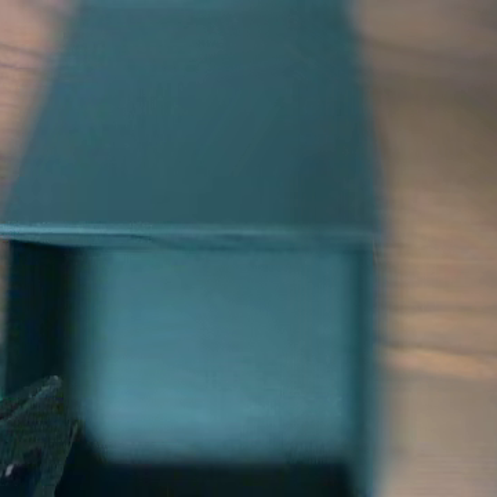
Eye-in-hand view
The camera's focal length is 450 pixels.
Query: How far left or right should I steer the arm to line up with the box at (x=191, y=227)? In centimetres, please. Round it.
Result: Just about 5 cm left.
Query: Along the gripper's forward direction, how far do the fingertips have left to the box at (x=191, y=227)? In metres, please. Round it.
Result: It's 0.14 m.
